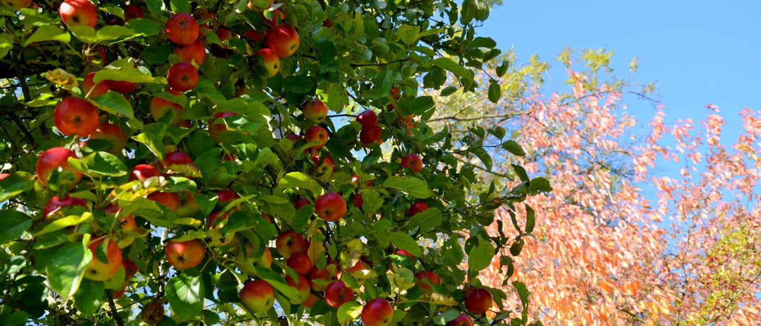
Quick one: depth of the spot at (x=12, y=224) (m)? Tell me briefly. Answer: Somewhere near 1.202 meters.
Estimate, in the real 3D scene, the distance from the green leaf at (x=68, y=268) to the spot at (x=43, y=239). (Unit: m) Tell me briefly. Answer: ~0.088 meters
How far away from the viewer does the ripe red apple at (x=55, y=163) sit (m)? Tell me briefly. Answer: I'd estimate 1.275 meters.
What depth would a depth sensor at the camera report for the green leaf at (x=68, y=268) (m)? Tell me briefly. Answer: It's 1.105 meters away.
